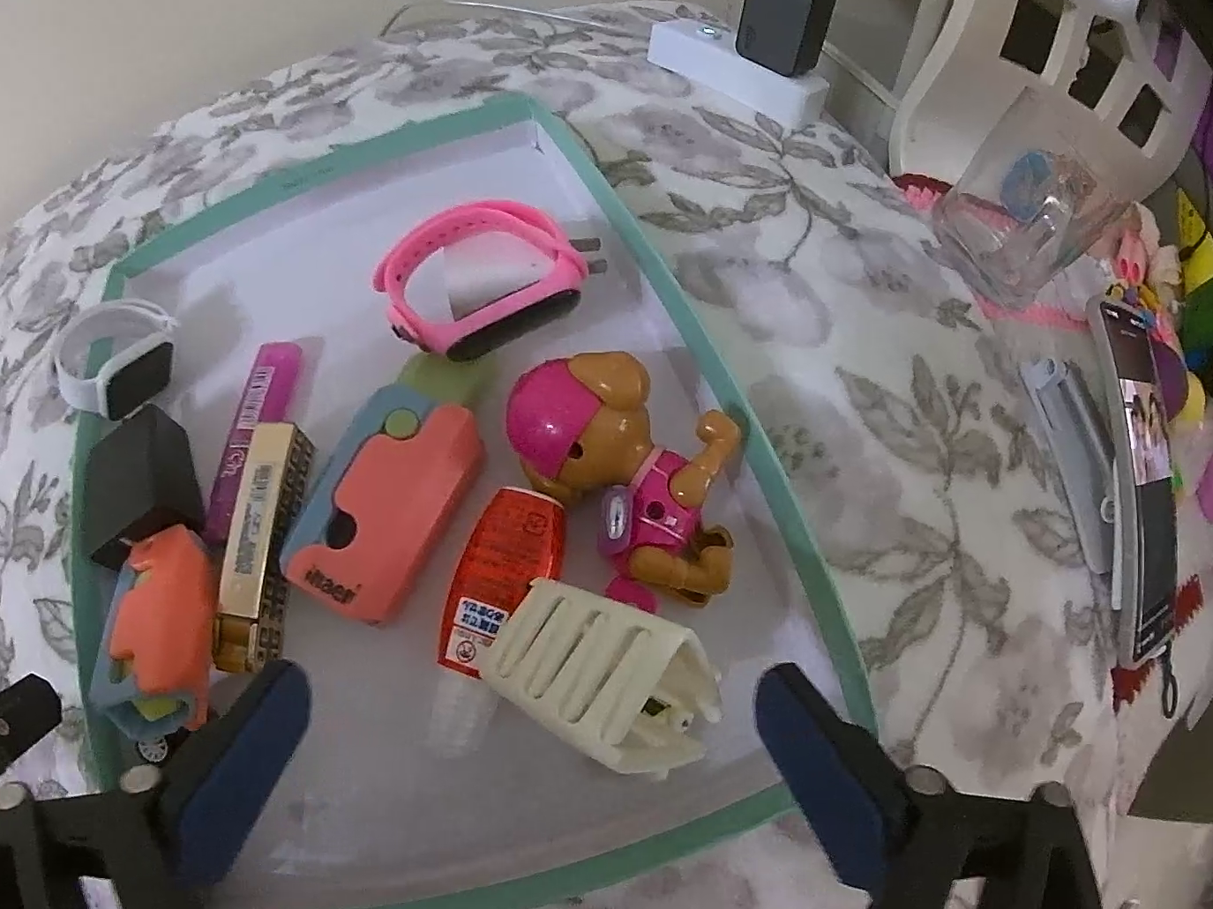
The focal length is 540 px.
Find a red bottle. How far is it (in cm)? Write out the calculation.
Pixel: (505, 573)
Opposite edges: (458, 672), (544, 494)
Apparent size = sqrt((544 - 458)^2 + (672 - 494)^2) = 198 px
Physical size ≈ 5.3 cm
Depth = focal length * physical size / apparent size = 540 * 5.3 / 198 = 14.5 cm
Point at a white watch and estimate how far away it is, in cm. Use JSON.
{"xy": [117, 357], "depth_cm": 16.5}
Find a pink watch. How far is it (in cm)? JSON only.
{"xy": [521, 320], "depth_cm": 15.8}
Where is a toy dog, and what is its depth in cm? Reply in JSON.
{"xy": [625, 467], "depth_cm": 14.3}
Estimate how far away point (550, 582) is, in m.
0.134
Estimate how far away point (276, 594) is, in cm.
15.6
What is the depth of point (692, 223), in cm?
20.9
